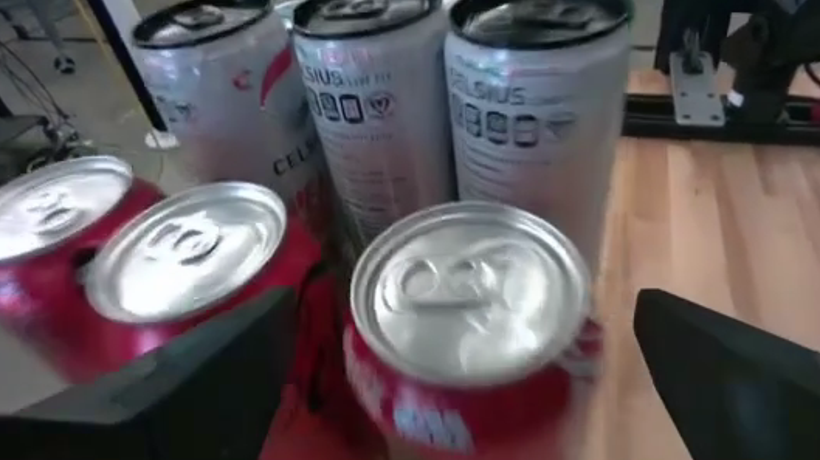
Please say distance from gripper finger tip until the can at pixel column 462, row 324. Close to 0.3 centimetres.
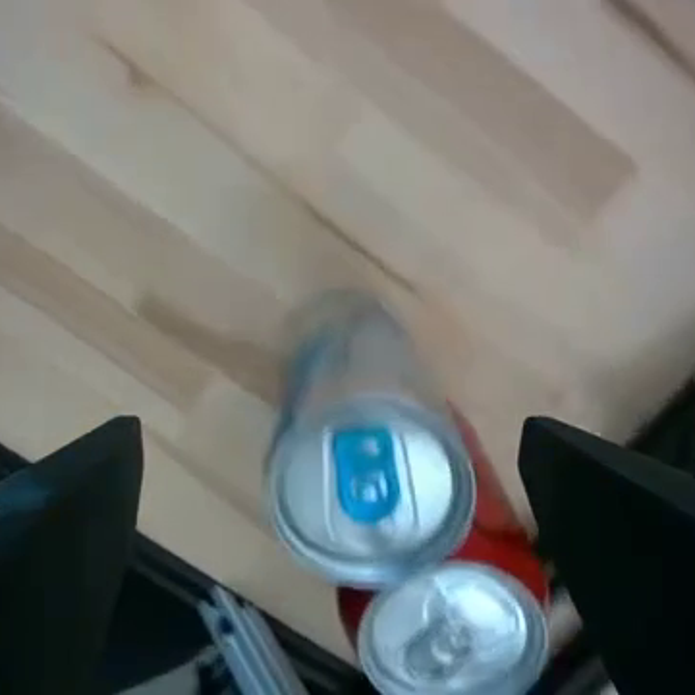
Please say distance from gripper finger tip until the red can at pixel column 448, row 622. Close to 9.9 centimetres.
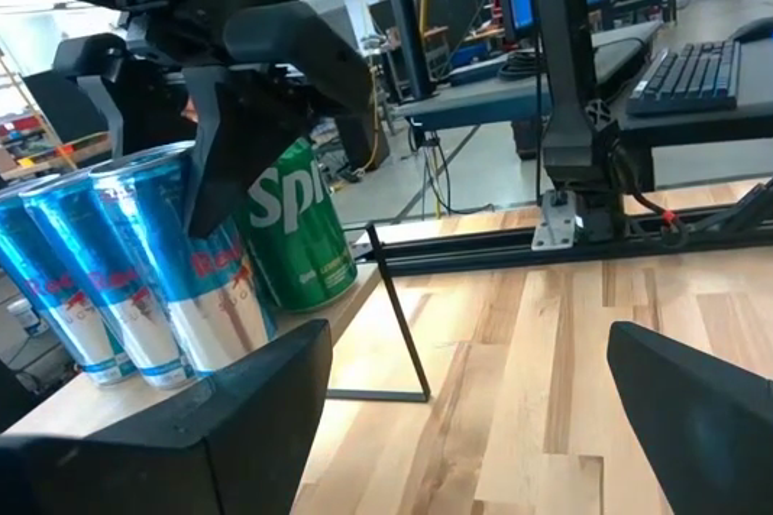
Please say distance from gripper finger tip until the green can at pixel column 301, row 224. Close to 21.4 centimetres.
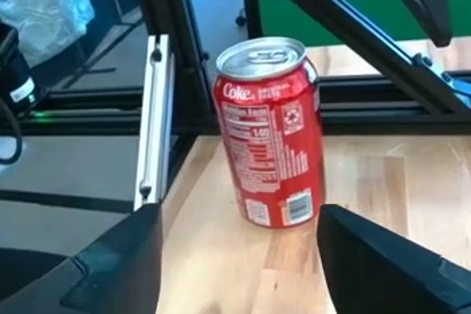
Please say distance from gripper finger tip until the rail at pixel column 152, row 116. Close to 27.3 centimetres.
